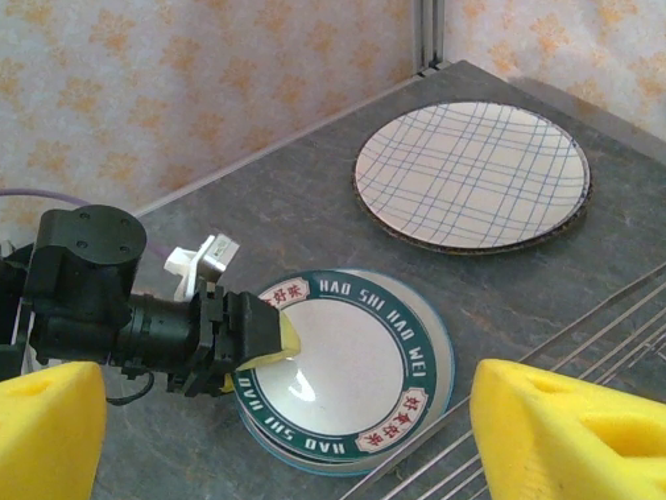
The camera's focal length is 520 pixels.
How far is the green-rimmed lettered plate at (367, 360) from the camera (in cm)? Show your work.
True size: about 19.3 cm
Edges: (315, 472), (378, 274)
Size in pixels = sqrt((378 - 315)^2 + (472 - 274)^2) = 208 px
Distance = focal length * true size / size in pixels = 520 * 19.3 / 208 = 48.2 cm
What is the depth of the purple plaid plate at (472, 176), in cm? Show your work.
True size: about 26.0 cm
Edges: (354, 177), (591, 177)
Size in pixels = 591 - 354 = 237 px
Distance = focal length * true size / size in pixels = 520 * 26.0 / 237 = 57.0 cm
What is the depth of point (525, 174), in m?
0.59
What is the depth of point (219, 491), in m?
0.43
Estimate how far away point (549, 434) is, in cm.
6.8
